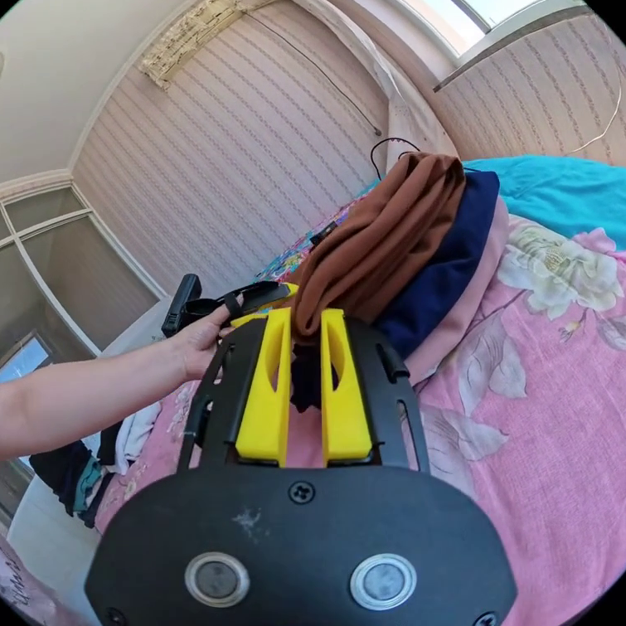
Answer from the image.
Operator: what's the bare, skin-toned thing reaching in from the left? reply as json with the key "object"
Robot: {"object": "a person's arm"}
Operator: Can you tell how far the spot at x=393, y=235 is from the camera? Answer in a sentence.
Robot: The spot at x=393, y=235 has a depth from the camera of 13 cm.
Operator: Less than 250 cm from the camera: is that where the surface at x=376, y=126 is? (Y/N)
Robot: Y
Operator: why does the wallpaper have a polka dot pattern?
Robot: it doesn't, it's striped
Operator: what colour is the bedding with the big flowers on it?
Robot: mostly pink
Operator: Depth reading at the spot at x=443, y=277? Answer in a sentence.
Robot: From the viewpoint of this photo, the spot at x=443, y=277 is 16 cm away.
